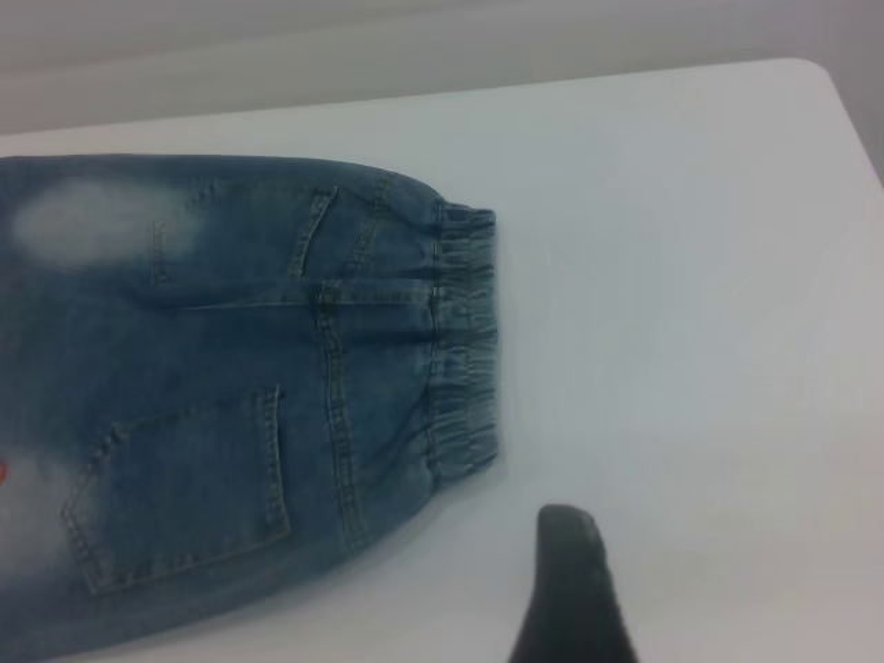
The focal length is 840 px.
How wide does the waistband measure?
Answer:
It's about 39mm across.
